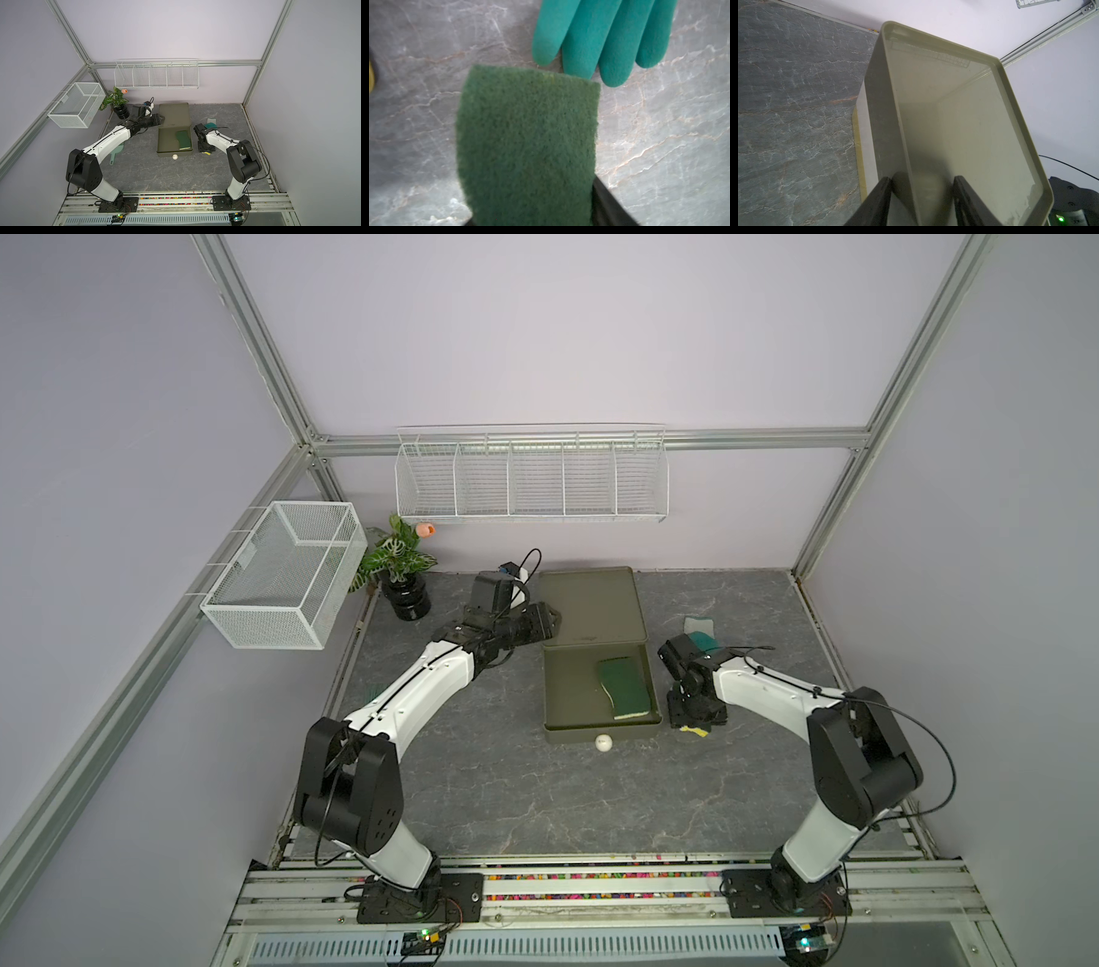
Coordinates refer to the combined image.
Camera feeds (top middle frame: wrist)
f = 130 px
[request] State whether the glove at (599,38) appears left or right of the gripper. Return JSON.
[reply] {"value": "right"}
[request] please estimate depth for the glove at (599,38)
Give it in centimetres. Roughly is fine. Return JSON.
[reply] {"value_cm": 8}
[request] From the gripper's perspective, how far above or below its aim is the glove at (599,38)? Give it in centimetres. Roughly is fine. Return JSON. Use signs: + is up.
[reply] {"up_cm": 9}
